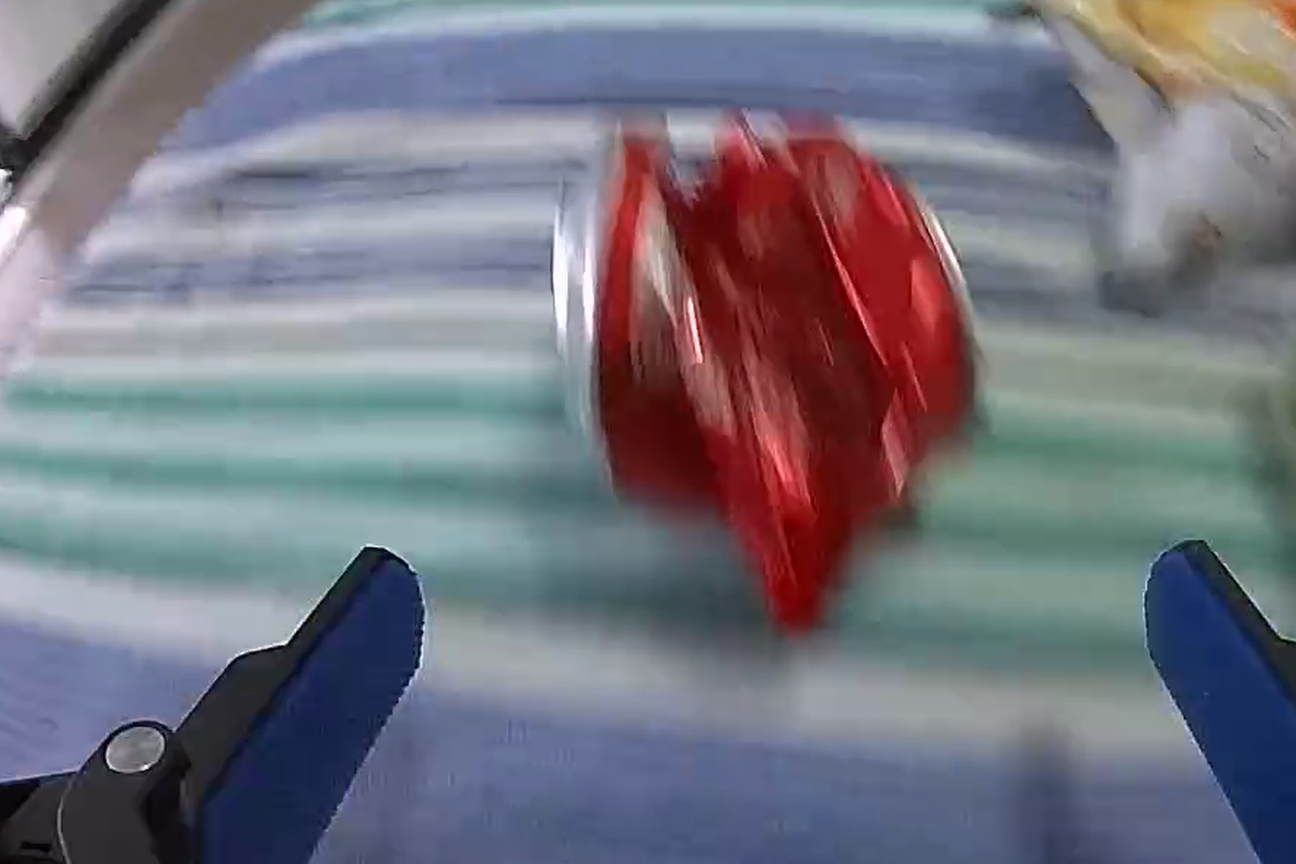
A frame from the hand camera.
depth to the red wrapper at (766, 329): 12 cm
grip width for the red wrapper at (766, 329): 6 cm
